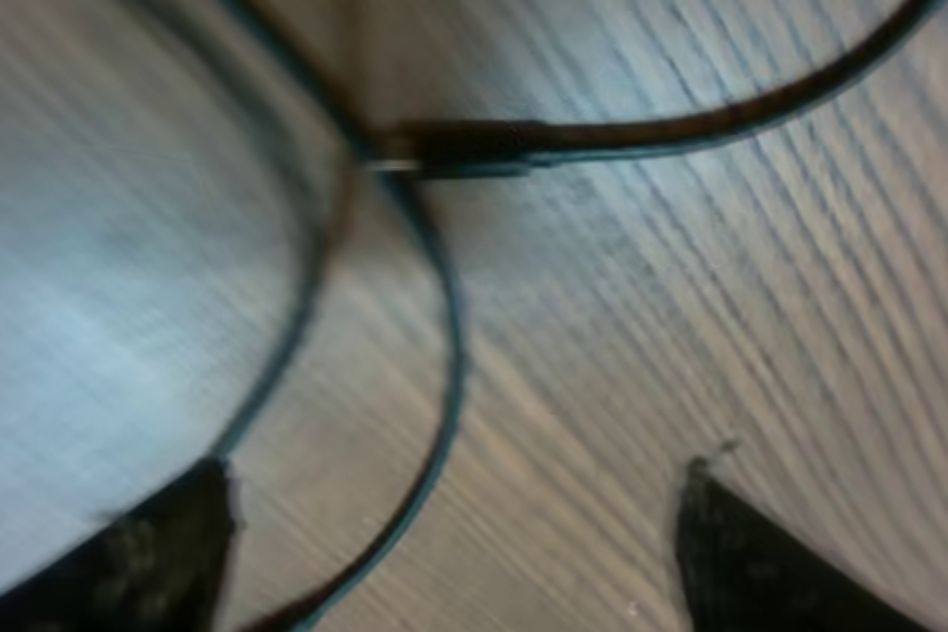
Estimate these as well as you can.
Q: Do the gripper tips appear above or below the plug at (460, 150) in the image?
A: below
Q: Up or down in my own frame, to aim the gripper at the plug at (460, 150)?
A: up
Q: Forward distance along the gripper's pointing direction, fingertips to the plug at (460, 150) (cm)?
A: ~6.6 cm
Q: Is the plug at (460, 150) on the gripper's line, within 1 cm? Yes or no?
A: no
